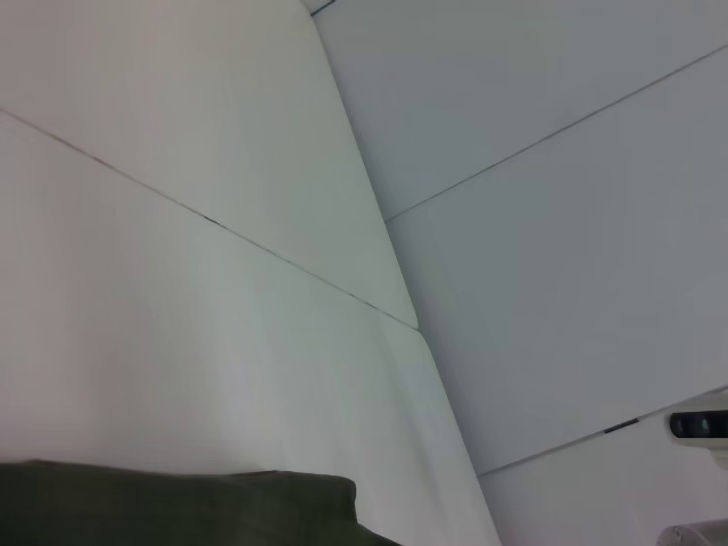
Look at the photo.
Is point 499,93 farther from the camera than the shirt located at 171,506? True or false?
true

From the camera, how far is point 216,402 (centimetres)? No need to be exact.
43 centimeters

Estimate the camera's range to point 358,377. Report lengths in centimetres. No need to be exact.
65 centimeters

